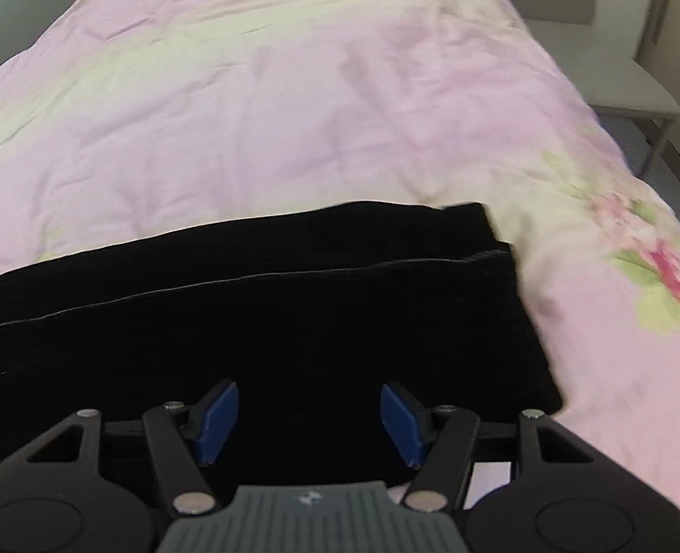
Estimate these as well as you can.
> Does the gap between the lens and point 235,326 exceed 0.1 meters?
Yep.
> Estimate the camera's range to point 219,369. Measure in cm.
Around 21.9 centimeters.
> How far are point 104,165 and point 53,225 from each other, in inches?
Around 3.5 inches.
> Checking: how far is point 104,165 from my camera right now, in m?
Around 0.370 meters.
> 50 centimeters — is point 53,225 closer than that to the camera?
Yep.
